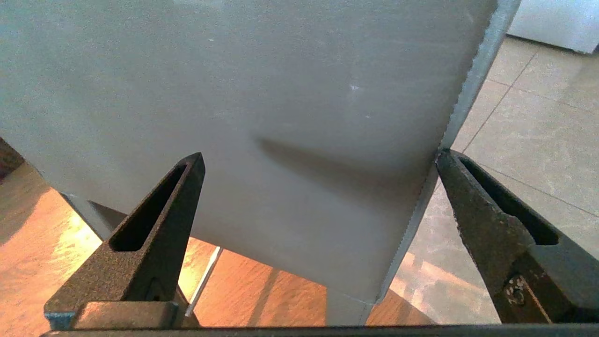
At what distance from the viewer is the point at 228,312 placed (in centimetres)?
72.2

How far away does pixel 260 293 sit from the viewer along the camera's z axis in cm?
74.9

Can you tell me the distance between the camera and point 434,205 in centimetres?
94.3

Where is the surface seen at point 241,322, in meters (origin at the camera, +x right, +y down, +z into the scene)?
(-0.142, 0.362, 0.710)

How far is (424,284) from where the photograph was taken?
771 millimetres

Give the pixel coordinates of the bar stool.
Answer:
(262, 94)

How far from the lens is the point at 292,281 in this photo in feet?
2.535

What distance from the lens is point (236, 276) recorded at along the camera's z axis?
2.561 feet

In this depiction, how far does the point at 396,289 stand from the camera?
766 mm

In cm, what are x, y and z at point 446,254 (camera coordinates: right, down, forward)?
(39.6, 23.3, 82.5)

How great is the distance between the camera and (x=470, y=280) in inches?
30.45
